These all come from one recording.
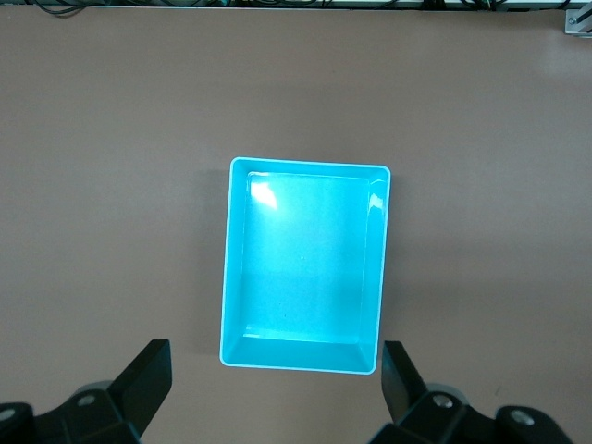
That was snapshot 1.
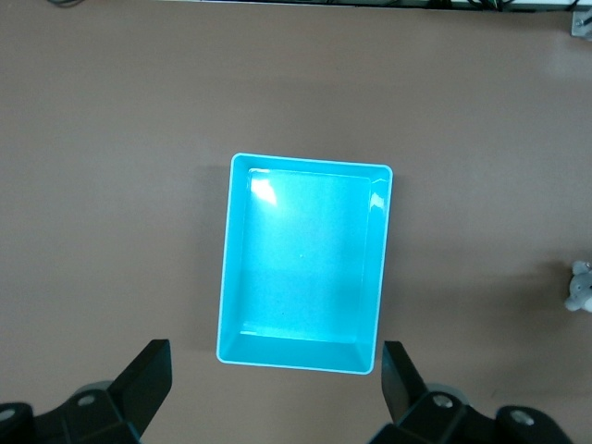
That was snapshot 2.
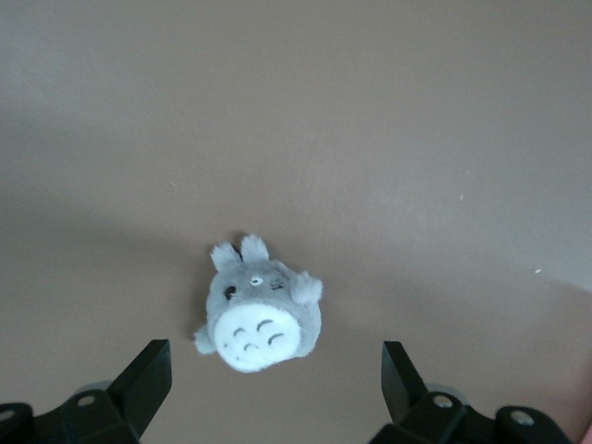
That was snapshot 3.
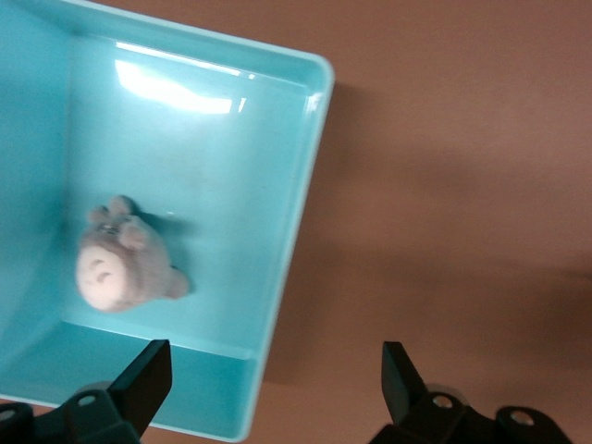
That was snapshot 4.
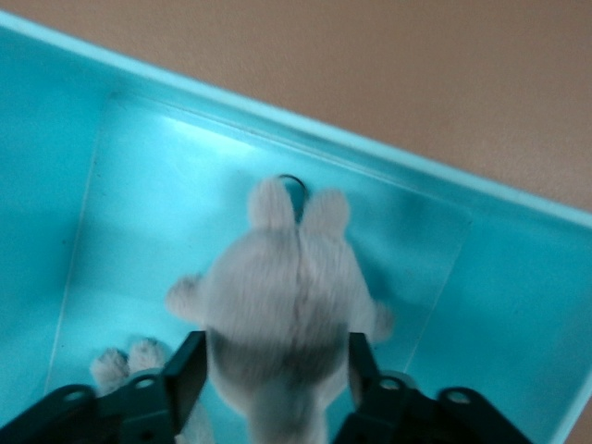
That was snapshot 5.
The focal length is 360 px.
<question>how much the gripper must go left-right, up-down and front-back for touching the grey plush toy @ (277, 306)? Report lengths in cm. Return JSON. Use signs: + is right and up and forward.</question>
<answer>{"right_cm": 0.1, "up_cm": 3.1, "forward_cm": -1.5}</answer>
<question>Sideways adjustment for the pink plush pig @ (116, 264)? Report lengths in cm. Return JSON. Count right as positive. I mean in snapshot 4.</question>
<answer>{"right_cm": -14.1}</answer>
